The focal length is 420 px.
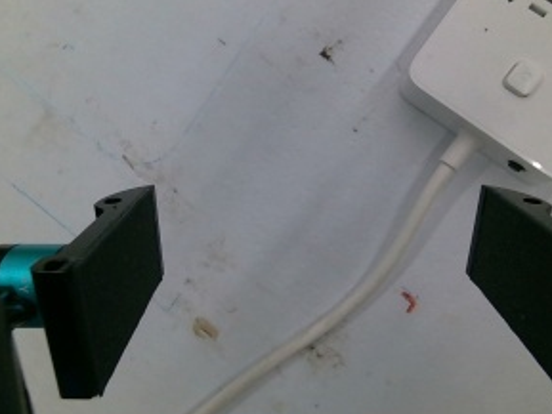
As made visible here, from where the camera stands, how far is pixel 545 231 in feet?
0.269

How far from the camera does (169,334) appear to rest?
23.8cm

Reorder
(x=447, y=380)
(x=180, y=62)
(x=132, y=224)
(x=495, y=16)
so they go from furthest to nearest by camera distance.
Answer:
1. (x=180, y=62)
2. (x=447, y=380)
3. (x=495, y=16)
4. (x=132, y=224)

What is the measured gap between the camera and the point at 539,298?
0.275 ft

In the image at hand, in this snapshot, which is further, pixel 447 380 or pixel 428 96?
pixel 447 380

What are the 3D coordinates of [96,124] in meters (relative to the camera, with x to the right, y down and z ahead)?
(-0.104, -0.048, 0.242)

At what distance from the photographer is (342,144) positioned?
0.713 ft

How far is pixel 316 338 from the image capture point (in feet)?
0.719

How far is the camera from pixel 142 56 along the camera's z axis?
0.235m

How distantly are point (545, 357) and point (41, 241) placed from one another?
0.847 feet

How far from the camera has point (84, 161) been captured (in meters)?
0.244

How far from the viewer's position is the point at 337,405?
222 mm

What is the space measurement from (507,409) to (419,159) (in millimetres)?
134

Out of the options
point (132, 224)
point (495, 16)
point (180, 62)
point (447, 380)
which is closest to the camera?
point (132, 224)

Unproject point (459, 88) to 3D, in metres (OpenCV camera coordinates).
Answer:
(0.080, -0.052, 0.179)

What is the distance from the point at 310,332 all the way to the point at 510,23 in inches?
6.77

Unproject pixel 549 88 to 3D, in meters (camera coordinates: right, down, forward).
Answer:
(0.115, -0.050, 0.173)

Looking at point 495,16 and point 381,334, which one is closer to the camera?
point 495,16

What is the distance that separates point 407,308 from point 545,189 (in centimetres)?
8.9

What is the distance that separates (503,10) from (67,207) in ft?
0.811

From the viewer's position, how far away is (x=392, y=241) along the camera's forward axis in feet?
0.702

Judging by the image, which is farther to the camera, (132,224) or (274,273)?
(274,273)

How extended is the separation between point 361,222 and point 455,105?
72mm
